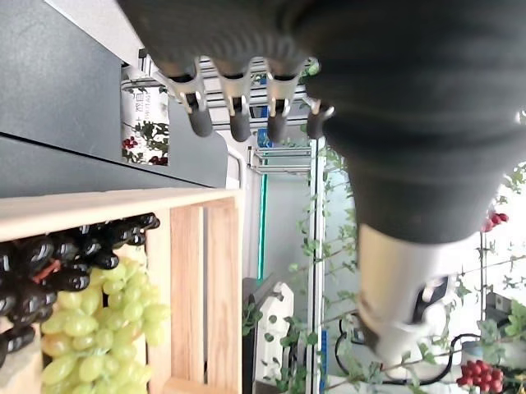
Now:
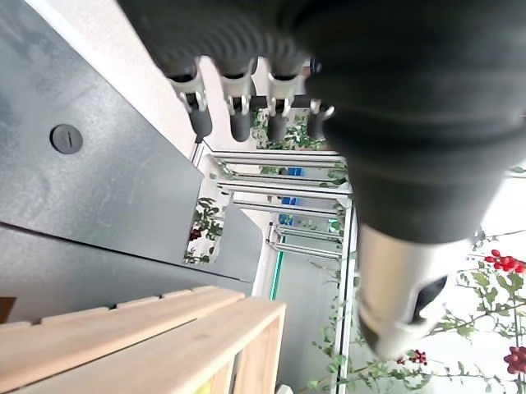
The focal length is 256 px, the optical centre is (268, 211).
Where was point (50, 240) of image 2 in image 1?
out of view
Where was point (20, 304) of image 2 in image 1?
out of view
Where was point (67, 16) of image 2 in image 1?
out of view
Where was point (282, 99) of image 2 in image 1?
on the gripper
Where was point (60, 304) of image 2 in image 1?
out of view
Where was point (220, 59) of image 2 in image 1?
on the gripper
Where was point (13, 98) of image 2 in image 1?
out of view
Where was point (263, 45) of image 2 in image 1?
on the gripper
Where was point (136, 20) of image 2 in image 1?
on the gripper
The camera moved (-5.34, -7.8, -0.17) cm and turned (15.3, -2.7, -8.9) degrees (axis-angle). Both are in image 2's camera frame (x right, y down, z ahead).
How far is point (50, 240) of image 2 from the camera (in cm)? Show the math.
In image 1: out of view, so can't triangulate
Estimated depth ~ 21.1 cm
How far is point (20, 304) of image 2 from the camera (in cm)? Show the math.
In image 1: out of view, so can't triangulate
Estimated depth ~ 19.2 cm
